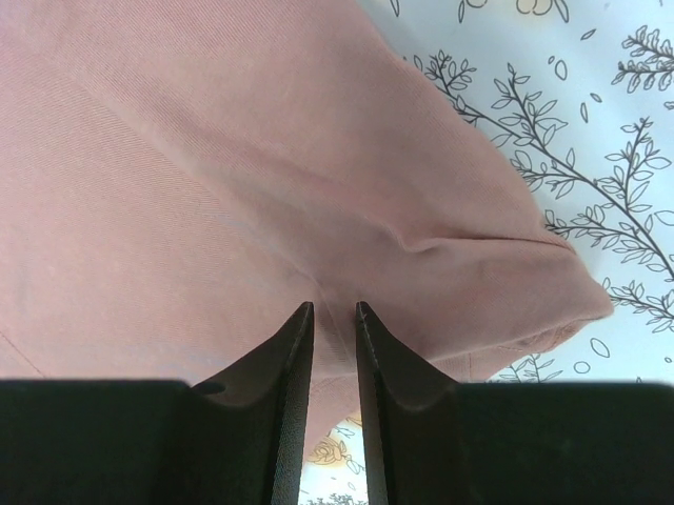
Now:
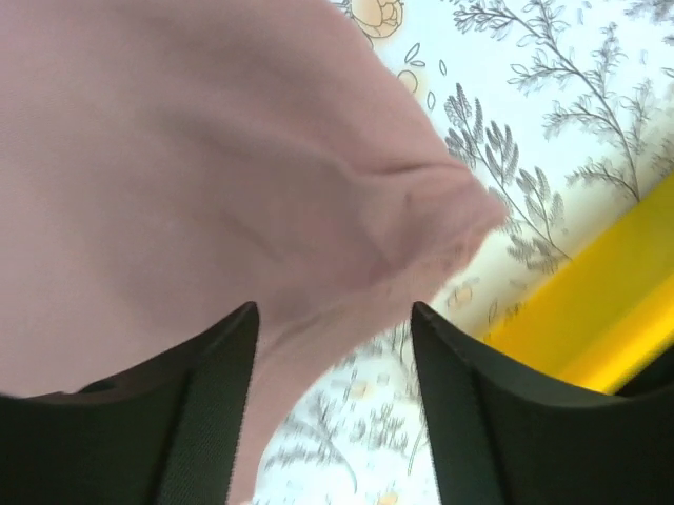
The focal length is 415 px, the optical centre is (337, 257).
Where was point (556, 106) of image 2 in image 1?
out of view
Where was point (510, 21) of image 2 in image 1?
out of view
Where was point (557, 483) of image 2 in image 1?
on the gripper
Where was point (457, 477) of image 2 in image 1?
on the gripper
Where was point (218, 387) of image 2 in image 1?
on the gripper
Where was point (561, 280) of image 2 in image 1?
out of view
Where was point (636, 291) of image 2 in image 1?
out of view
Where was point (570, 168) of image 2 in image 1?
out of view
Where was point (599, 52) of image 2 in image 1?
out of view
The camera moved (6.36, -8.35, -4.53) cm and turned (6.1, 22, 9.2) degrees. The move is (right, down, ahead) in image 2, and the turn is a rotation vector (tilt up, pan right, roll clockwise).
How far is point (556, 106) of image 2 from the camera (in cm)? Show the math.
Match in image 1: out of view, so can't triangulate
Depth ≈ 17.0 cm
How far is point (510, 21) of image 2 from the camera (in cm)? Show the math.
Match in image 1: out of view, so can't triangulate
Depth ≈ 15.2 cm
